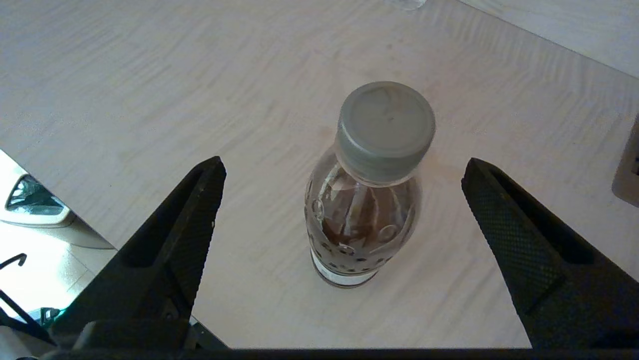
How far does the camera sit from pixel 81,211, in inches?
Estimated at 13.0 inches.
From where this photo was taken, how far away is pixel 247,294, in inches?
Looks like 11.8 inches.
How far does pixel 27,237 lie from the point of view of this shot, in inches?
Somewhere near 44.0 inches.
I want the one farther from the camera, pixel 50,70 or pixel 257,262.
Pixel 50,70 is more distant.
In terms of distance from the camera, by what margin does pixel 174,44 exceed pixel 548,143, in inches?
Around 2.5 inches, I think.
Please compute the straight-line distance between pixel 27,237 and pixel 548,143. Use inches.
Roughly 59.4 inches in a straight line.
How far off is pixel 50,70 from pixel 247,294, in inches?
It comes to 15.2 inches.
